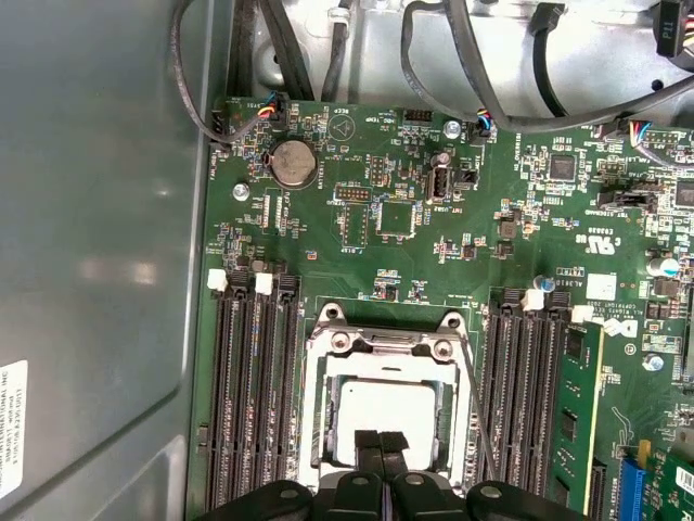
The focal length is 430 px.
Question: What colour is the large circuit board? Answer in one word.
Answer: Green

Question: What distance separates pixel column 226, row 35 from pixel column 574, row 373 (centimeters)?
Answer: Straight-line distance, pixel column 226, row 35 to pixel column 574, row 373: 22.4 cm.

Question: From this vantage point, how far off is the point located at column 383, row 344 (centimeters)?
Answer: The photo places the point located at column 383, row 344 at a depth of 19.2 cm.

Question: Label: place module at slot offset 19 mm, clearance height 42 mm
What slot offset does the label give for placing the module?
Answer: 19 mm

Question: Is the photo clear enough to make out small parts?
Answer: Yes, it is fairly sharp and brightly lit, with some glare on the metal.

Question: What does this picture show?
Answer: A black gripper reaches toward the processor socket on a circuit board inside a metal computer case, with memory slots on both sides and cables along the top.

